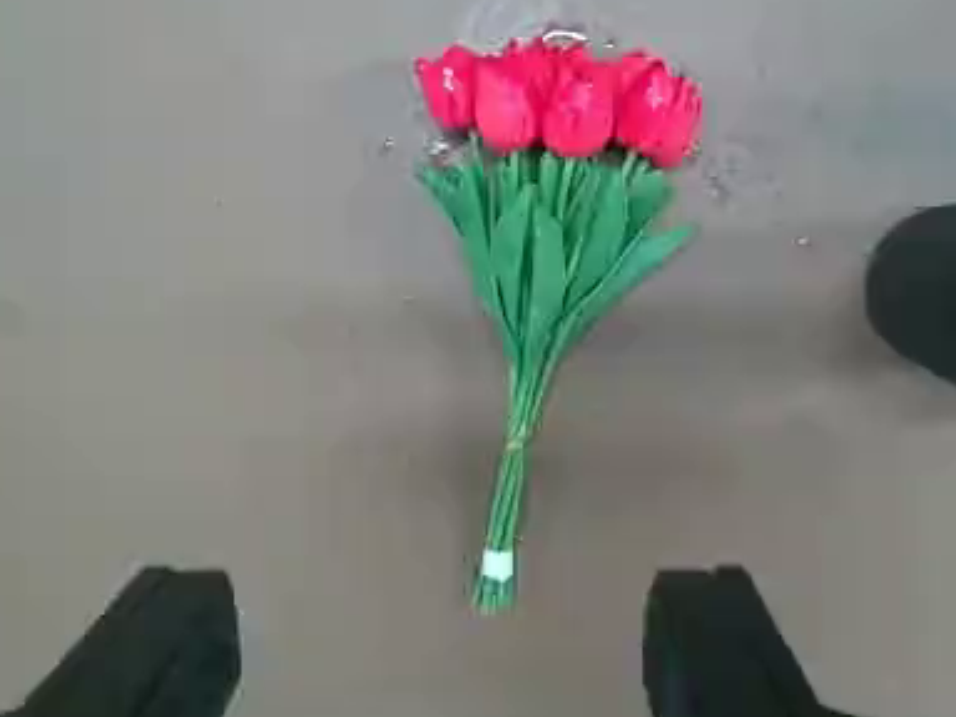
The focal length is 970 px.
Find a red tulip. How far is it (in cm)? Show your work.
Location: (444, 75)
Opposite edges: (446, 51), (446, 130)
Size in the image = 130 - 51 = 79 px
Actual size: about 4.3 cm
Distance = focal length * actual size / size in the image = 970 * 4.3 / 79 = 52.8 cm
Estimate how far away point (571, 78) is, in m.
0.509
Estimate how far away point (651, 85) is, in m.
0.508
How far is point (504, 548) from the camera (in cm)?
57.5
